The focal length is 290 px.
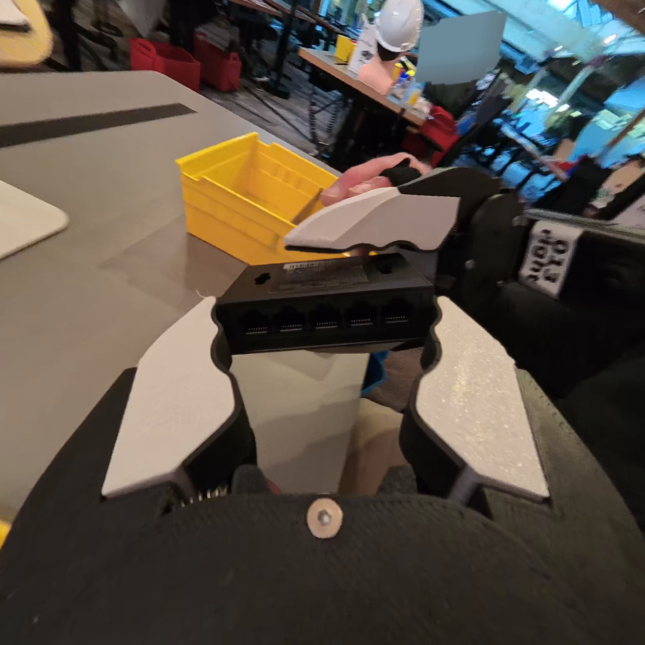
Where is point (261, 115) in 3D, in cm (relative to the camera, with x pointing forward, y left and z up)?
(289.1, 62.0, 209.7)

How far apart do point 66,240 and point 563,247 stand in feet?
1.55

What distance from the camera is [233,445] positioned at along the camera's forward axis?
0.234 feet

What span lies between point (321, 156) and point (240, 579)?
3089 mm

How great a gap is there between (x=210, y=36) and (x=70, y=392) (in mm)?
4962

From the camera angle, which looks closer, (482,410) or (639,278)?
(482,410)

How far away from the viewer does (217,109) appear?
75.7 centimetres

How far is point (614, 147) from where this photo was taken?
4244mm

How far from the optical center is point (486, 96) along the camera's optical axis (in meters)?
2.24

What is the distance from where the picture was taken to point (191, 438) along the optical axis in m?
0.07

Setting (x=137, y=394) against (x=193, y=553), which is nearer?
(x=193, y=553)

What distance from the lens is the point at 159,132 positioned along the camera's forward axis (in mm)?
572

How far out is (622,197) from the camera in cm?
47.6

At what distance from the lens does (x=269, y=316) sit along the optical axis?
0.366 feet

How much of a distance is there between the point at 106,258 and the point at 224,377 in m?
0.36

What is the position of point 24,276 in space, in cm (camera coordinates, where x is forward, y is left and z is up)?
(29.8, 30.3, 4.7)

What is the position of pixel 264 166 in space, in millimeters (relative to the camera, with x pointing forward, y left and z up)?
(518, 104, 282)

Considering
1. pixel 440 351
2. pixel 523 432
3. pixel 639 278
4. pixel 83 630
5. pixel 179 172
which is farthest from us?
pixel 179 172

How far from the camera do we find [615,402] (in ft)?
0.77

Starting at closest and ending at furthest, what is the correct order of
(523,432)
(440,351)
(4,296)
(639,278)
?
(523,432) < (440,351) < (639,278) < (4,296)

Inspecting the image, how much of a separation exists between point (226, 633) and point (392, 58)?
1965 mm

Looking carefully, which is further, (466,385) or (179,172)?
(179,172)

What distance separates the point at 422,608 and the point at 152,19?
407.6cm
